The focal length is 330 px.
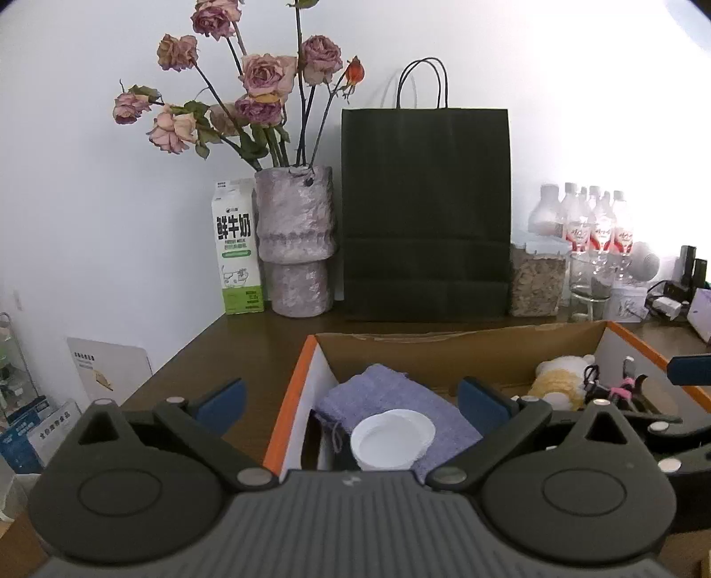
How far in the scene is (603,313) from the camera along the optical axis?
447mm

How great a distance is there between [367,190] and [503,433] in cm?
43.5

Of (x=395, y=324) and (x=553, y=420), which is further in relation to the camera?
(x=395, y=324)

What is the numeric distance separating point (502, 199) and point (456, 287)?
150 mm

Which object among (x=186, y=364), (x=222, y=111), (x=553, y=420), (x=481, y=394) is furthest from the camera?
(x=222, y=111)

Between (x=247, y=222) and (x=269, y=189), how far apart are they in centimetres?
8.1

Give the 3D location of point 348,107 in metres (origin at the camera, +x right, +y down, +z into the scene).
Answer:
(-0.009, -0.337, 0.520)

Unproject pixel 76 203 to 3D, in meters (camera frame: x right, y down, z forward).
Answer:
(-0.770, -0.262, 0.658)

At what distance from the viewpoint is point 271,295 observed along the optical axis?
1.849 feet

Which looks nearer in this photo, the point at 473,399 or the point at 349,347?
the point at 473,399

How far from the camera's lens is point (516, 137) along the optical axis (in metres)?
0.497

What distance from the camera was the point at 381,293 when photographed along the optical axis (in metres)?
0.505

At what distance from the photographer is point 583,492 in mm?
44

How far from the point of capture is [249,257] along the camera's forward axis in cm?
54.1

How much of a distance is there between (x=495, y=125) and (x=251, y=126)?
1.175 feet

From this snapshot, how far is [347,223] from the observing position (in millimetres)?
481

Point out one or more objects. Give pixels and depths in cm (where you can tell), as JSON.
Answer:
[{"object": "purple towel", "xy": [400, 401]}, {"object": "white lid", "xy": [392, 439], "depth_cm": 18.7}, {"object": "cardboard box", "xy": [292, 401], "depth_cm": 21.3}]

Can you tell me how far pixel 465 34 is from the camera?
1.448ft
